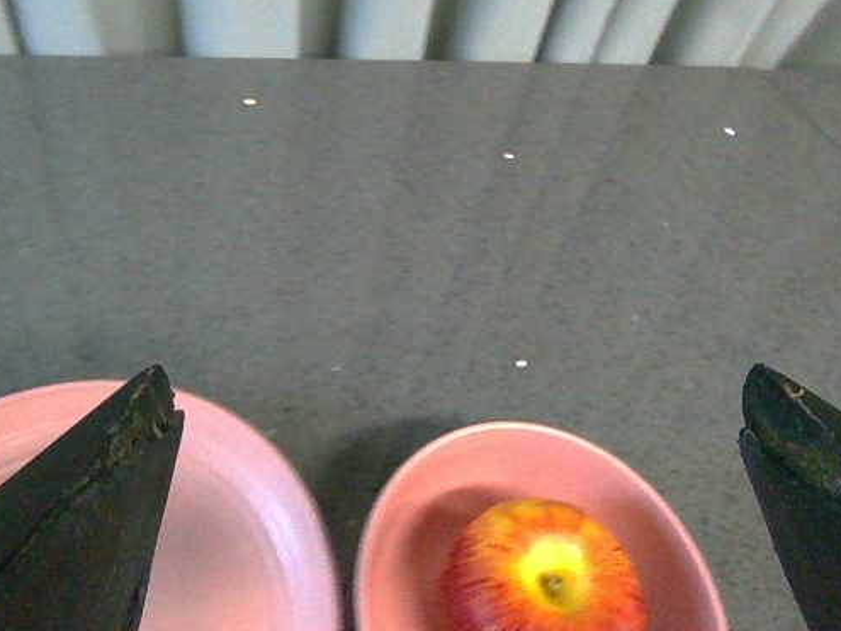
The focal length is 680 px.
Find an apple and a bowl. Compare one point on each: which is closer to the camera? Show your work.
Apple: pixel (534, 567), depth: about 23.9 cm
Bowl: pixel (481, 465), depth: about 28.8 cm
Depths: 23.9 < 28.8
Closer: apple
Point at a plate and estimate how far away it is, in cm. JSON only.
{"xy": [243, 562], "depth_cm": 27.3}
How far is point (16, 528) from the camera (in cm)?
6.7
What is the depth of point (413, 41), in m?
0.566
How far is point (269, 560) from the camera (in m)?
0.272
